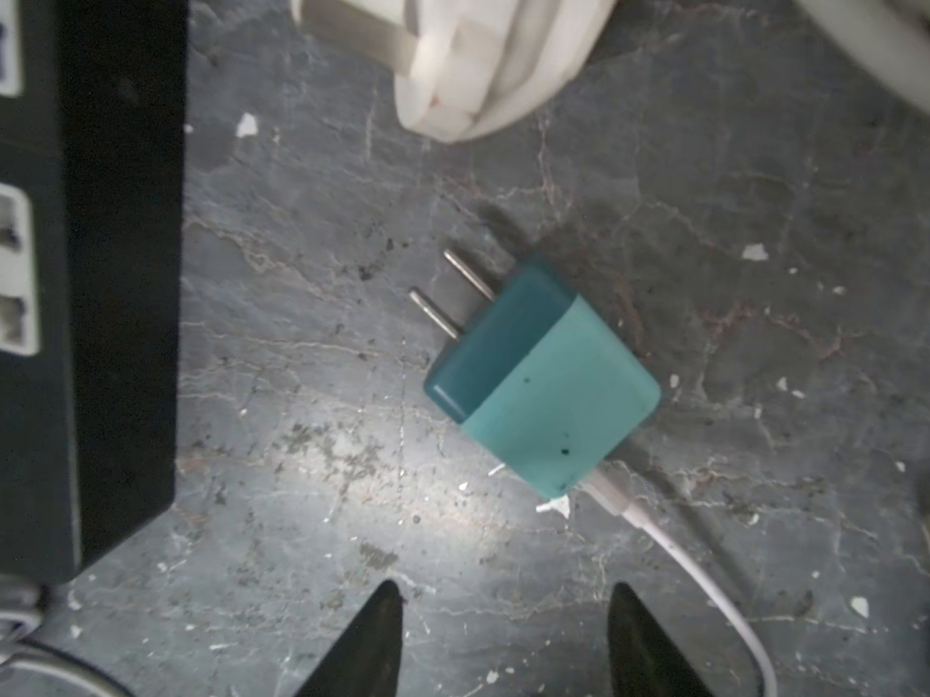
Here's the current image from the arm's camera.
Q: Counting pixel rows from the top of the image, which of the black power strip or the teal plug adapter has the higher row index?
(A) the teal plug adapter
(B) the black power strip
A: A
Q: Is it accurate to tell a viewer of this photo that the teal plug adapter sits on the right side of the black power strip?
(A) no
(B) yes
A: B
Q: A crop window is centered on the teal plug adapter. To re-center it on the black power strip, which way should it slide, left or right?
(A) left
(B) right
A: A
